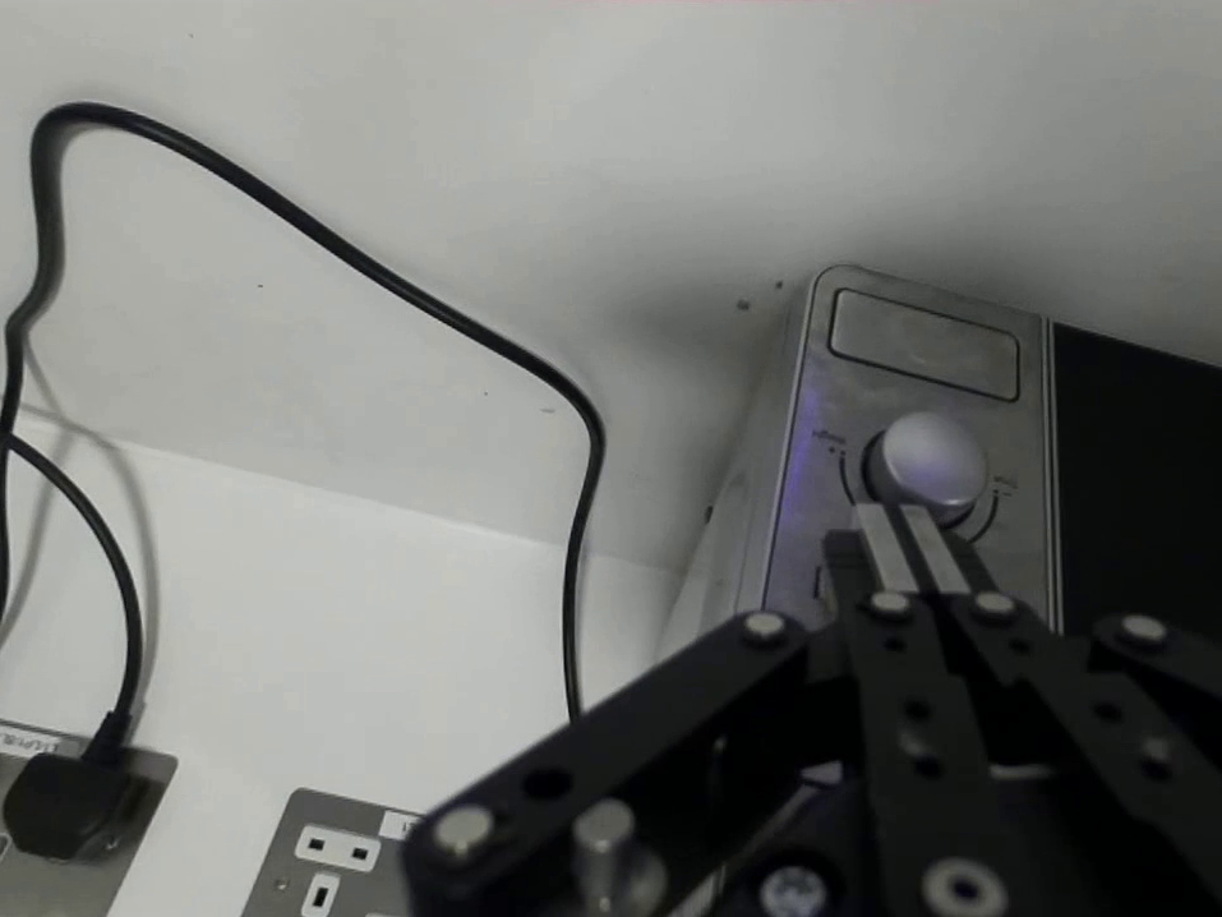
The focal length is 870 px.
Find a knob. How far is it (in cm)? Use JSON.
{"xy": [932, 459], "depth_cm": 23.1}
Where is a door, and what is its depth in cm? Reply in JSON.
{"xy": [1191, 494], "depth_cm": 25.5}
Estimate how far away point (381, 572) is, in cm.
51.1
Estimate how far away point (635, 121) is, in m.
0.262
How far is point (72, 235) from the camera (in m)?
0.357
